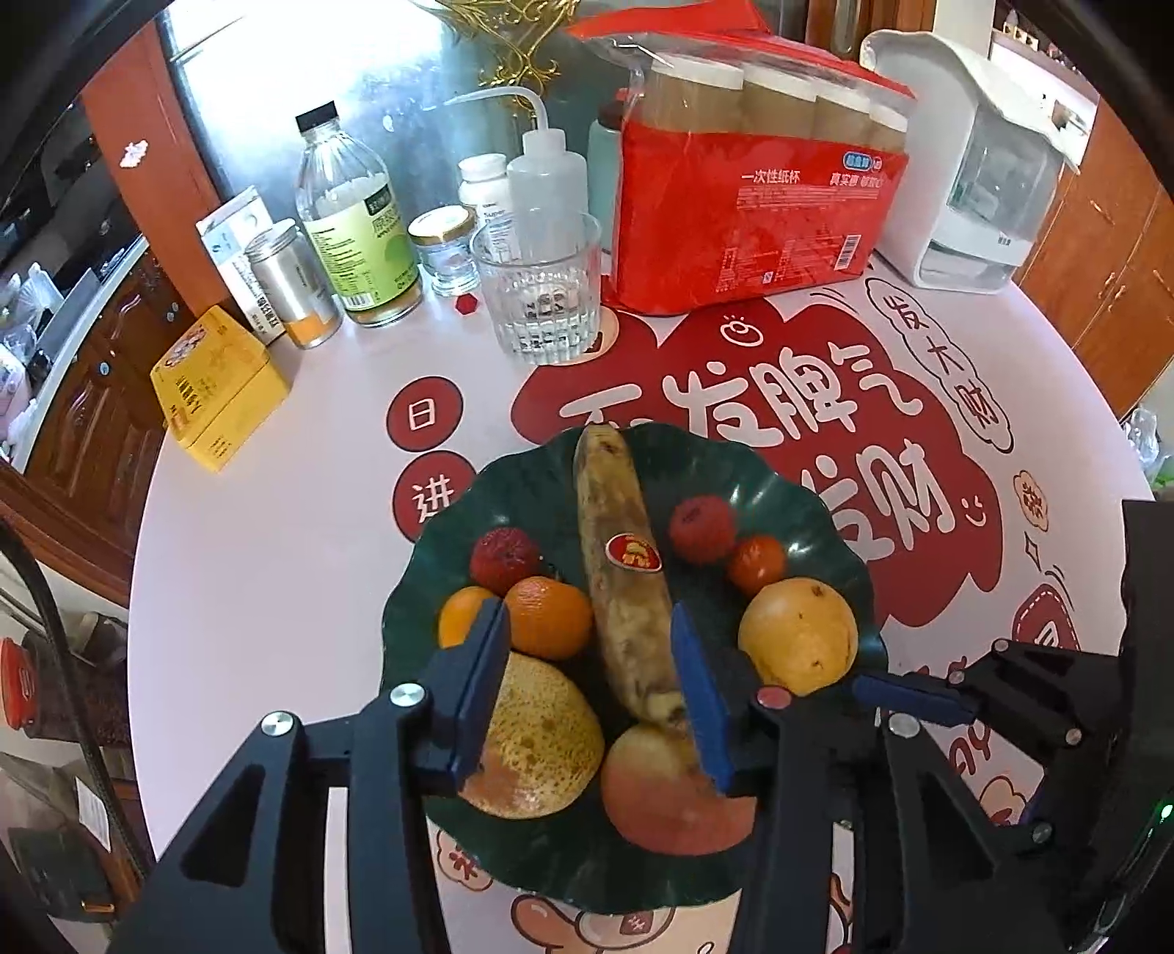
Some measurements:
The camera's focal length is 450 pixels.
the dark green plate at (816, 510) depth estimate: 215 mm.
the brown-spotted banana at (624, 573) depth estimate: 187 mm.
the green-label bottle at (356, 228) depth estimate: 249 mm.
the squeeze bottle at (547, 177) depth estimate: 267 mm.
